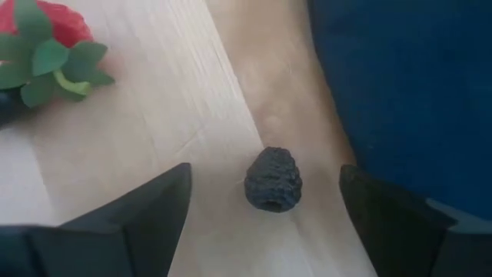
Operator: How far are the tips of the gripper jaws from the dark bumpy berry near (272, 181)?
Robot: 1.7 centimeters
